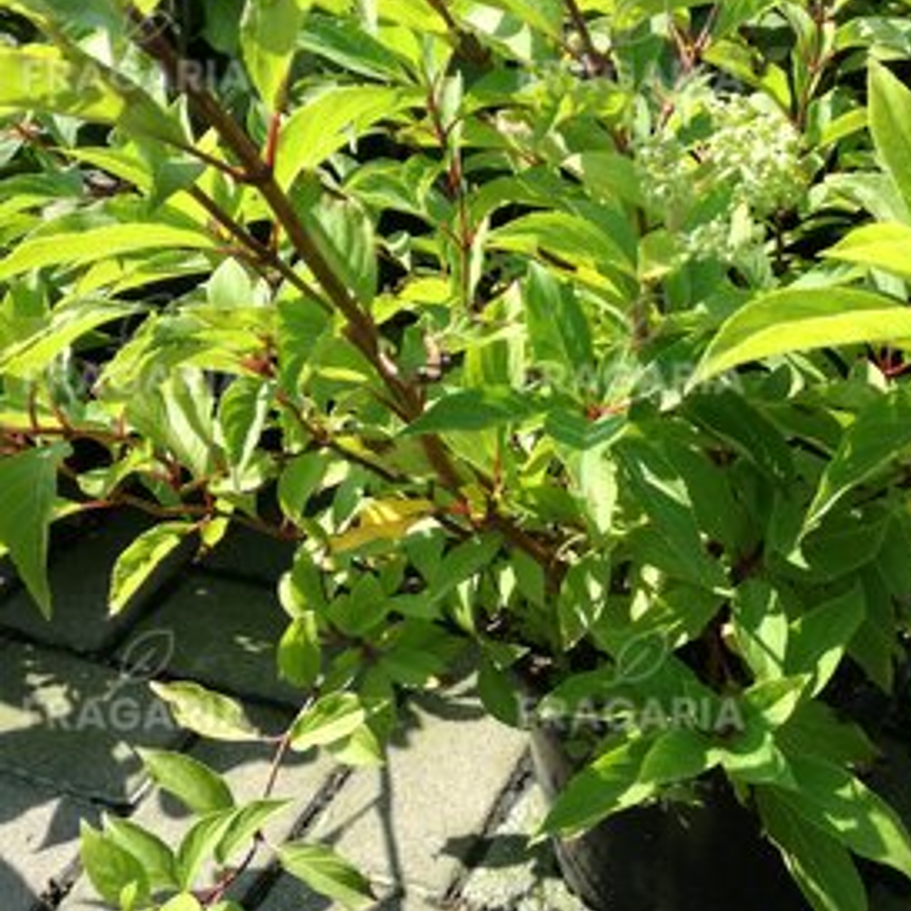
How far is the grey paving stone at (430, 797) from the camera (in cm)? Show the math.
Endpoints: (491, 716), (373, 882)
True size ≈ 11.4 cm
Apparent size = sqrt((491 - 373)^2 + (882 - 716)^2) = 204 px
Focal length ≈ 1390 px
Depth = focal length * true size / apparent size = 1390 * 11.4 / 204 = 77.7 cm
